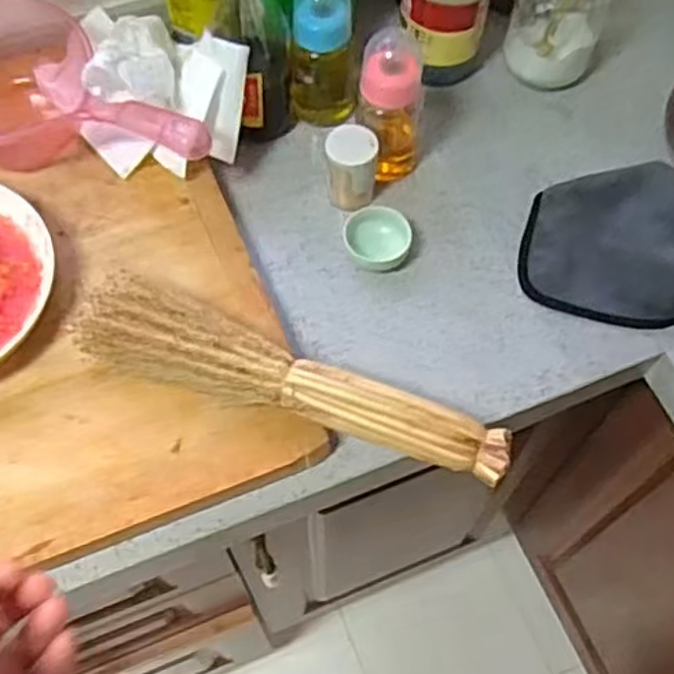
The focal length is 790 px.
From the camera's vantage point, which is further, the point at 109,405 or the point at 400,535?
the point at 400,535

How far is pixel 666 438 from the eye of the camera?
76.8 cm

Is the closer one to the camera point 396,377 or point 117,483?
point 117,483

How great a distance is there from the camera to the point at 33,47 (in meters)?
0.80

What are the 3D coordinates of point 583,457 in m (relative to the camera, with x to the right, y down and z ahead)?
(0.319, 0.156, 1.017)

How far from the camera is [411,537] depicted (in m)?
1.18

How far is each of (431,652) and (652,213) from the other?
2.922 ft

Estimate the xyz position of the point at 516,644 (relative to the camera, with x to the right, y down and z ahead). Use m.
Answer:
(0.305, 0.522, 1.327)

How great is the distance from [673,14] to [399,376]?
0.52m

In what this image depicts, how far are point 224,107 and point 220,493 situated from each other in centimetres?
34.3

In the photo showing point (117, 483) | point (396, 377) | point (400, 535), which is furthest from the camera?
point (400, 535)

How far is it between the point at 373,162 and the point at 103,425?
1.089 feet

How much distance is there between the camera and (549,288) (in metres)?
0.72

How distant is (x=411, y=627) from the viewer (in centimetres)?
132.9

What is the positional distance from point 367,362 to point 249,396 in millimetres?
121

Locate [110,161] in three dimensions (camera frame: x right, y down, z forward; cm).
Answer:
(-21.3, -16.5, 75.2)

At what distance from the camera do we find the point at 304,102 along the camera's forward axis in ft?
2.63

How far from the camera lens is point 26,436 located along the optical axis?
622 millimetres

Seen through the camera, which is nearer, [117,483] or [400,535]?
[117,483]

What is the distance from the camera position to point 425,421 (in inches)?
23.11

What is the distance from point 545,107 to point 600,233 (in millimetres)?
176

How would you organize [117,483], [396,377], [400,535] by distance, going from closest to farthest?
[117,483]
[396,377]
[400,535]

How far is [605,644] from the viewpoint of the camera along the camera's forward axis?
3.748 feet
